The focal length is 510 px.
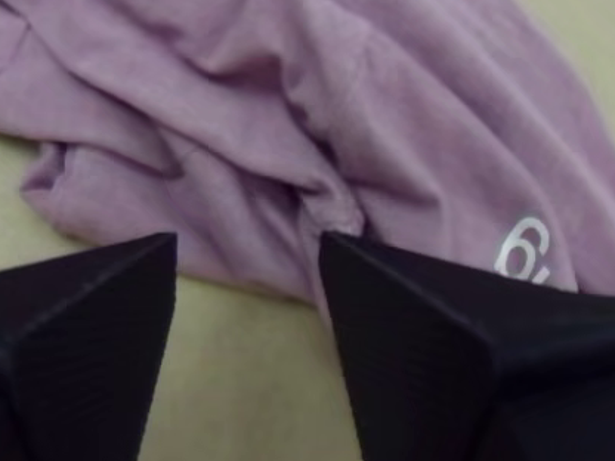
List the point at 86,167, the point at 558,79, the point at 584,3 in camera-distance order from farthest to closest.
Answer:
the point at 584,3 → the point at 558,79 → the point at 86,167

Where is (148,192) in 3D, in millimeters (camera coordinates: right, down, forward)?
(-41, -9, 128)

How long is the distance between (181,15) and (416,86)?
65mm

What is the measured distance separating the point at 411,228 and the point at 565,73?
10.8 cm

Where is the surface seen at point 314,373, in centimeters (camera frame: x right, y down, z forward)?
(0.2, 4.1, 14.1)

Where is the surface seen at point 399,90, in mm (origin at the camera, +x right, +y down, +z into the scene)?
(24, -35, 125)

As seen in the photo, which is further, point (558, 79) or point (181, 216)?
point (558, 79)

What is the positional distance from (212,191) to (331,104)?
0.037 meters

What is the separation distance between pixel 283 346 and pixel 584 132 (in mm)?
131

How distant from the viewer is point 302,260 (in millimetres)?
132

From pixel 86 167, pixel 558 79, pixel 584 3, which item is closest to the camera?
pixel 86 167

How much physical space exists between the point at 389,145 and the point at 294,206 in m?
0.029

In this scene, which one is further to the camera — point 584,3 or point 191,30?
point 584,3

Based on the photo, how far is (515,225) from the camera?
129 mm

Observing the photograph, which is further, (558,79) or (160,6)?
(558,79)

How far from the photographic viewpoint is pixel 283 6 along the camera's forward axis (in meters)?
0.121

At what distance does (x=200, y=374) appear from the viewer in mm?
134

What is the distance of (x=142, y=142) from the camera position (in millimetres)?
126

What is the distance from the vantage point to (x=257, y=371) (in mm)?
137

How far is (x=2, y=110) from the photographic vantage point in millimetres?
127

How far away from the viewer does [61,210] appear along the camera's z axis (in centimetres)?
12.2

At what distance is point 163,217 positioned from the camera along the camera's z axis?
0.128 m
